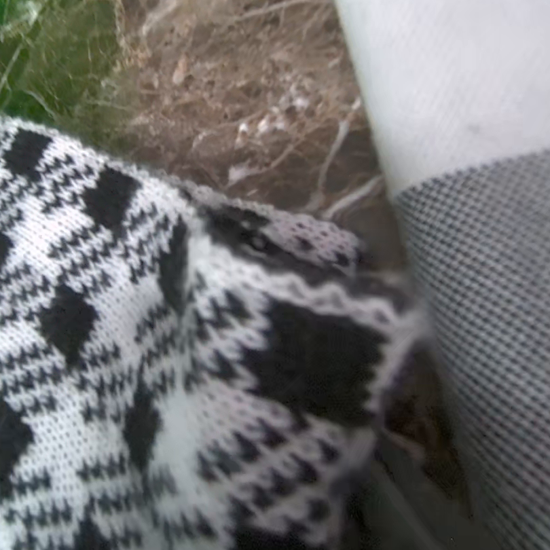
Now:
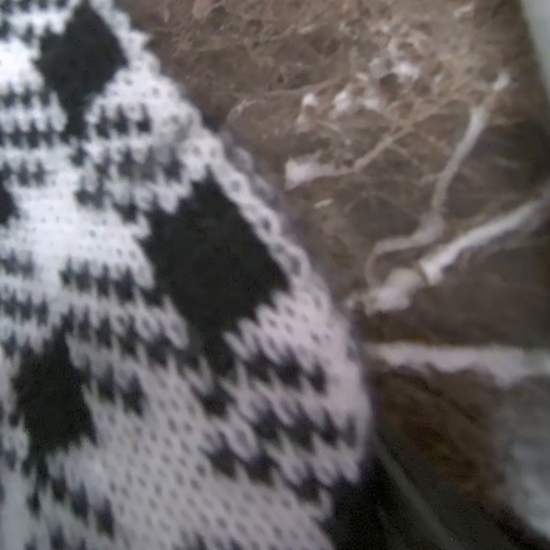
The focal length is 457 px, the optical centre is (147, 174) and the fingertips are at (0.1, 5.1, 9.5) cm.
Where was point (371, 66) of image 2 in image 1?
[280, 102]
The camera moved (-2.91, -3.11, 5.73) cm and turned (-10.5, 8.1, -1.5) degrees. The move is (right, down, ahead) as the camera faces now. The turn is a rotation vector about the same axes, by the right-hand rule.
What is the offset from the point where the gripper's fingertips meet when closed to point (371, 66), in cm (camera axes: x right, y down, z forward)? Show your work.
In image 1: (280, 102)
Lens distortion: small
With the camera's turn undone = (280, 102) rotated by (10.5, -8.1, 1.5) degrees = (219, 19)
Parallax in x = 219 − 371 = -152 px
Pixels from centre = 219 − 147 = 72 px
Depth = (focal length × move right − pixels from centre × move ahead) / parallax = (457 × (-2.91) − 72 × 5.73) / (-152) = (-1329.87 − 412.56) / (-152) = -1742.43 / (-152) = 11.5 cm
Right of the camera ≈ 5.6 cm
Down from the camera ≈ -2.5 cm
From the fingertips = (right, down, depth) − fingertips = (5.6, -2.5, 11.5) − (0.1, 5.1, 9.5) = (5.5, -7.6, 2.0) cm
Would the fingertips close on that exact spot? no
